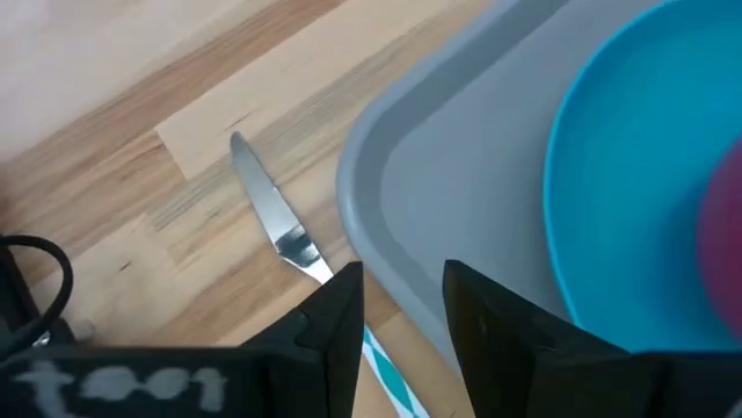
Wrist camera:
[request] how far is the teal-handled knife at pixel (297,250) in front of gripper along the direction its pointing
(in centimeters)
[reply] 9.0 cm
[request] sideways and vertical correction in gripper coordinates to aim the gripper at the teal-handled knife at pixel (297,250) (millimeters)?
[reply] 52 mm left; 34 mm down
